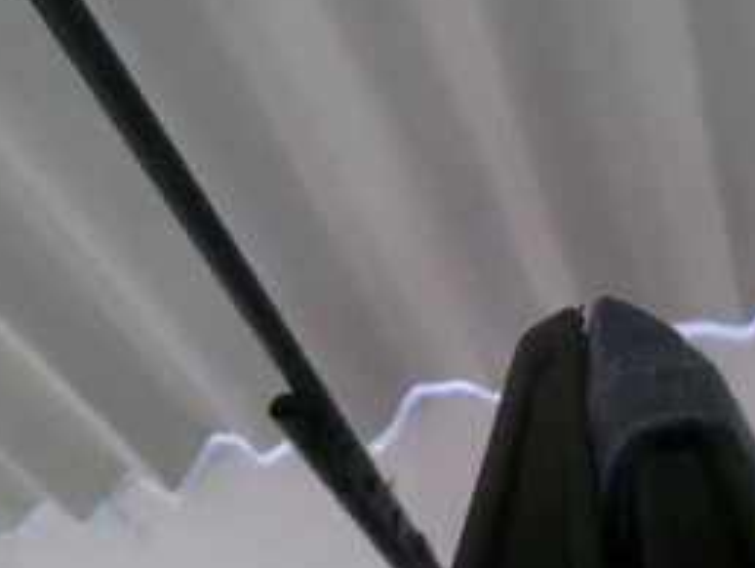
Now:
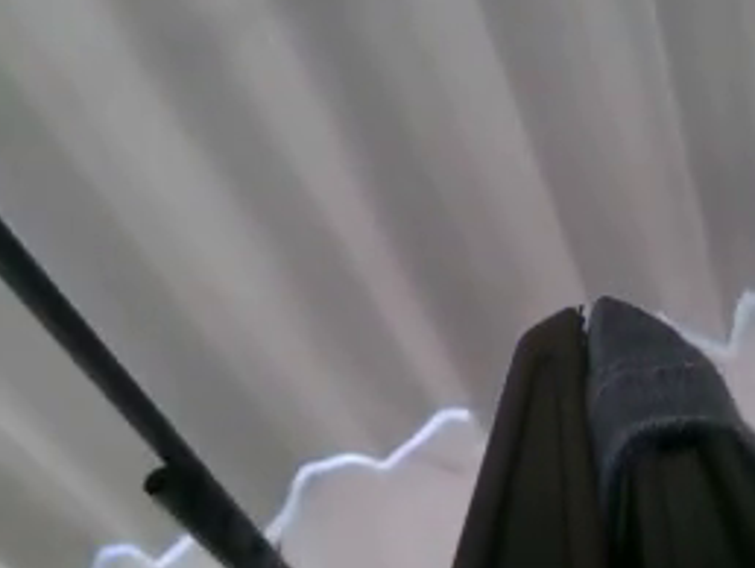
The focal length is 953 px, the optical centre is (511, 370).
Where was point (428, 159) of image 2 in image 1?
[588, 92]
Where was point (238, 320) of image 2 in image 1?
[372, 234]
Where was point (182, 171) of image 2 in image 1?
[337, 76]
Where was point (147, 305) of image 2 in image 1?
[285, 208]
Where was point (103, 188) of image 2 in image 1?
[257, 85]
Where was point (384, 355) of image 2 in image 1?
[513, 288]
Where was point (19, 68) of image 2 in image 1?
out of view
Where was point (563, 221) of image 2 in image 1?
[719, 173]
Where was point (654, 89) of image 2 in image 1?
out of view
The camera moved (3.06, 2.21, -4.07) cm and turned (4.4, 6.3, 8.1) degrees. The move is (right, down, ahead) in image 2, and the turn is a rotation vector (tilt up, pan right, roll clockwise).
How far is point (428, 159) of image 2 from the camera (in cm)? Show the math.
In image 1: (588, 92)
Lens distortion: small
With the camera's turn undone = (588, 92) rotated by (-4.4, -6.3, -8.1) degrees = (449, 169)
Disparity in x = 449 - 428 = 21 px
Pixels from centre = 449 - 511 = -62 px
Depth = (focal length * move right - pixels from centre * move ahead) / disparity = (953 * 3.06 - (-62) * (-4.07)) / 21 = (2916.18 - 252.34) / 21 = 2663.84 / 21 = 126.8 cm
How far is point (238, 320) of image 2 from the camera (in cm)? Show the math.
In image 1: (372, 234)
Lens distortion: small
With the camera's turn undone = (372, 234) rotated by (-4.4, -6.3, -8.1) degrees = (251, 334)
Disparity in y = 334 - 320 = 14 px
Pixels from centre = 334 - 370 = -36 px
Depth = (focal length * move down - pixels from centre * move ahead) / disparity = (953 * 2.21 - (-36) * (-4.07)) / 14 = (2106.13 - 146.52) / 14 = 1959.61 / 14 = 140.0 cm
